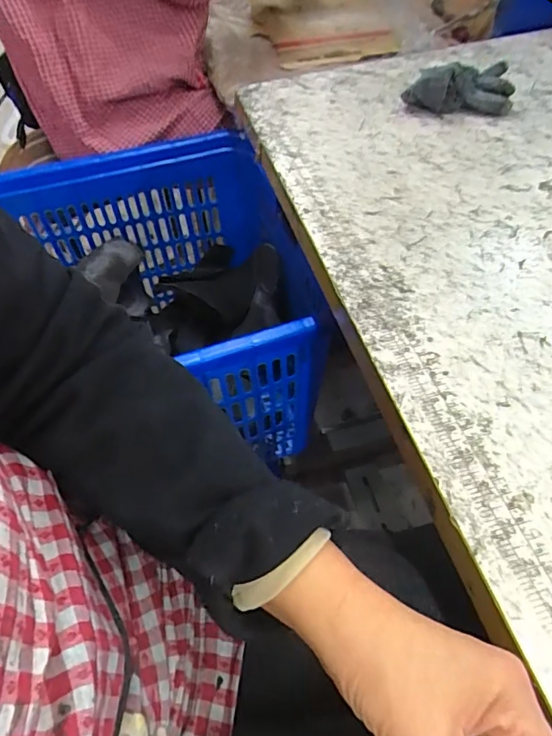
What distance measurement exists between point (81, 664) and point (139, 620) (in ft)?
0.304

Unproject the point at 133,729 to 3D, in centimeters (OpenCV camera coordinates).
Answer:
(-7.4, 18.9, 26.1)

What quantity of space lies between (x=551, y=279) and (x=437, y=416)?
7.37 inches

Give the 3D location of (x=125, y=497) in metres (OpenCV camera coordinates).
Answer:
(-0.077, 0.067, 0.257)

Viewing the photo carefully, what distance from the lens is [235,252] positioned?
105.5cm

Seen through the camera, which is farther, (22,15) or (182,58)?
(182,58)

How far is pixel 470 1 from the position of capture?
3.196ft

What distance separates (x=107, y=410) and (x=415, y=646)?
18.6 cm

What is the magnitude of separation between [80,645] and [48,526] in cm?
6.5

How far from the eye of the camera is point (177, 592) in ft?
1.121

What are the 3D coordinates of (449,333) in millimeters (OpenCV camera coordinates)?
(142, -28, 409)

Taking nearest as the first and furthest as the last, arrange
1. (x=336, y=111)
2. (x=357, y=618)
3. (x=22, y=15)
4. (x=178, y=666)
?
1. (x=357, y=618)
2. (x=178, y=666)
3. (x=336, y=111)
4. (x=22, y=15)

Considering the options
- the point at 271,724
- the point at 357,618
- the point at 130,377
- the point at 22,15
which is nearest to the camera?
the point at 357,618

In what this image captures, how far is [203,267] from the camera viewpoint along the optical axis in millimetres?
1040

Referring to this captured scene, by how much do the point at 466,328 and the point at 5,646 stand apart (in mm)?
369

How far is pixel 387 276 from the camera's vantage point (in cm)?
45.5

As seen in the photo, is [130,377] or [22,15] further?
[22,15]

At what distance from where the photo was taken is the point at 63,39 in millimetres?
764

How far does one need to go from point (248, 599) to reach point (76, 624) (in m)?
0.084

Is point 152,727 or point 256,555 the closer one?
point 256,555

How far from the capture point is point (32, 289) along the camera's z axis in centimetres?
24.3

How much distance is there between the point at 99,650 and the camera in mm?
233

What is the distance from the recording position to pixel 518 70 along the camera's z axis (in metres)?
0.714
